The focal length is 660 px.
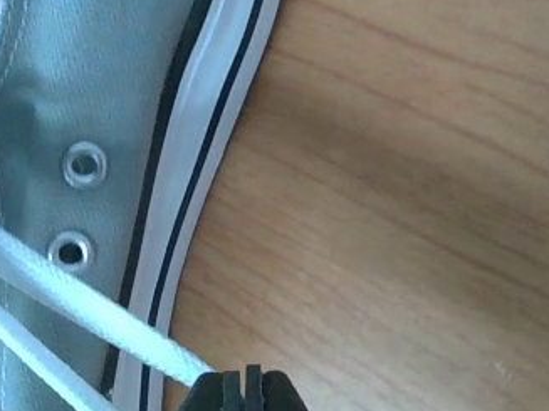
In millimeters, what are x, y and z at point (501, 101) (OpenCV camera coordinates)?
(44, -21, 131)

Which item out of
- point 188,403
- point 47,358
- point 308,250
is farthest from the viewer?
point 308,250

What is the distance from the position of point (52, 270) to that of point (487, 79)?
0.090 meters

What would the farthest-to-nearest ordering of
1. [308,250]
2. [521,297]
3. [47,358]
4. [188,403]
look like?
1. [308,250]
2. [521,297]
3. [47,358]
4. [188,403]

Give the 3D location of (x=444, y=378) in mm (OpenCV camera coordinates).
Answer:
(33, 34, 133)

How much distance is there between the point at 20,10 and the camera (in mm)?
115

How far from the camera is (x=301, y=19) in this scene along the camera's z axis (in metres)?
0.152

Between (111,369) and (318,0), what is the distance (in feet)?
0.305

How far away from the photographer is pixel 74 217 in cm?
12.5

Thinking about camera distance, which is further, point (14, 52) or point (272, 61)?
point (272, 61)

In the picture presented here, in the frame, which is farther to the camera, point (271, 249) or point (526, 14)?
point (271, 249)

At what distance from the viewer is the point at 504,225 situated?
12.9 centimetres

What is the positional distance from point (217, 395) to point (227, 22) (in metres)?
0.081

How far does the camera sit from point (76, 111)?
0.121 meters

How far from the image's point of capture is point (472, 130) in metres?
0.133

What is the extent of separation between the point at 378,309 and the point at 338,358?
0.014 metres

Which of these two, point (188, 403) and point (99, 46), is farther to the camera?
point (99, 46)

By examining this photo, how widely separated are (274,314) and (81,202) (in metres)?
0.052

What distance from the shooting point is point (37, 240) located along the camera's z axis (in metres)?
0.124

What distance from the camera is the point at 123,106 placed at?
0.406ft

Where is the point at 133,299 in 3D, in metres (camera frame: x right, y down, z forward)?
(-0.030, 0.020, 0.141)

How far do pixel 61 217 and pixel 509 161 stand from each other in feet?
0.286

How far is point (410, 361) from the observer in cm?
13.6
